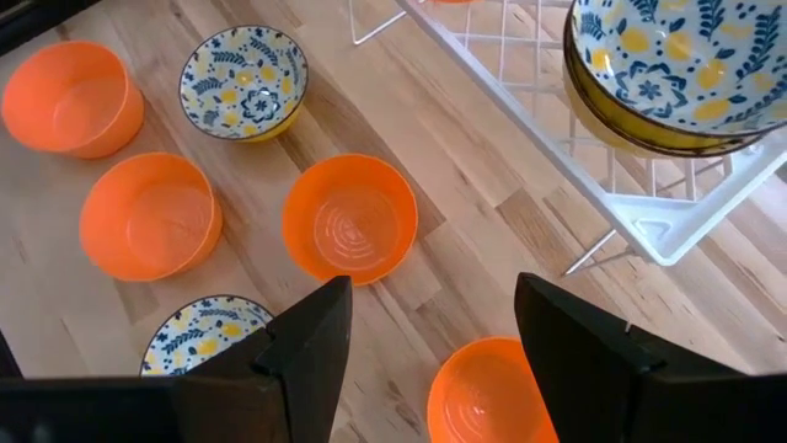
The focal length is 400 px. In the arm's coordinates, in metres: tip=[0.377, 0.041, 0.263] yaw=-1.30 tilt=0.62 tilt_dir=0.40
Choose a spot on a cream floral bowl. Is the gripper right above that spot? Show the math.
Cream floral bowl: at (684, 57)
Where the gripper would land: (440, 318)
Error right in the image ≈ 0.149 m
Error up in the image ≈ 0.148 m
Image right, in the arm's axes = (cos(yaw), sin(yaw)) = (cos(-1.30), sin(-1.30)) = (0.267, -0.964)
Image up, in the arm's axes = (-sin(yaw), cos(yaw)) = (0.964, 0.267)
Move = error right · image right + error up · image up = 0.149 · (0.267, -0.964) + 0.148 · (0.964, 0.267) = (0.182, -0.104) m
New position = tip + move = (0.377, 0.041) + (0.182, -0.104) = (0.559, -0.063) m
Distance to move = √(0.182² + (-0.104)²) = 0.210 m
Lined up (within 0.02 m)? 0.210 ≥ 0.02, so no
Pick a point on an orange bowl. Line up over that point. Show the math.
Orange bowl: at (351, 211)
Where the gripper would land: (440, 318)
Error right in the image ≈ -0.085 m
Error up in the image ≈ 0.104 m
Image right, in the arm's axes = (cos(yaw), sin(yaw)) = (cos(-1.30), sin(-1.30)) = (0.267, -0.964)
Image up, in the arm's axes = (-sin(yaw), cos(yaw)) = (0.964, 0.267)
Move = error right · image right + error up · image up = -0.085 · (0.267, -0.964) + 0.104 · (0.964, 0.267) = (0.078, 0.110) m
New position = tip + move = (0.377, 0.041) + (0.078, 0.110) = (0.455, 0.151) m
Distance to move = √(0.078² + 0.110²) = 0.135 m
Already lined up (within 0.02 m)? 0.135 ≥ 0.02, so no
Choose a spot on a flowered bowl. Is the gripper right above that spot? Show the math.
Flowered bowl: at (244, 78)
Where the gripper would land: (440, 318)
Error right in the image ≈ -0.202 m
Error up in the image ≈ 0.246 m
Image right, in the arm's axes = (cos(yaw), sin(yaw)) = (cos(-1.30), sin(-1.30)) = (0.267, -0.964)
Image up, in the arm's axes = (-sin(yaw), cos(yaw)) = (0.964, 0.267)
Move = error right · image right + error up · image up = -0.202 · (0.267, -0.964) + 0.246 · (0.964, 0.267) = (0.183, 0.260) m
New position = tip + move = (0.377, 0.041) + (0.183, 0.260) = (0.560, 0.301) m
Distance to move = √(0.183² + 0.260²) = 0.318 m
Lined up (within 0.02 m)? 0.318 ≥ 0.02, so no
